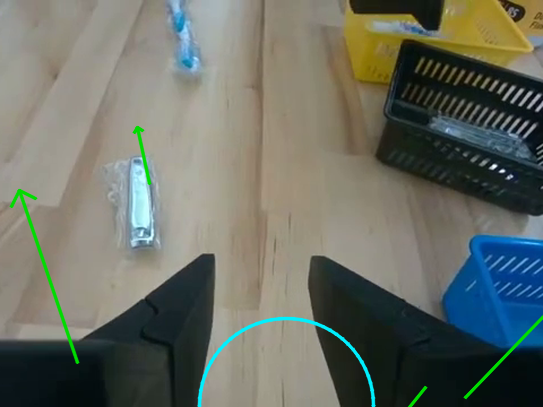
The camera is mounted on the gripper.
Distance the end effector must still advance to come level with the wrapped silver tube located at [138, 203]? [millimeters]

134mm

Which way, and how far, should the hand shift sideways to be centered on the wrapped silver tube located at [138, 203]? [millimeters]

left: 74mm

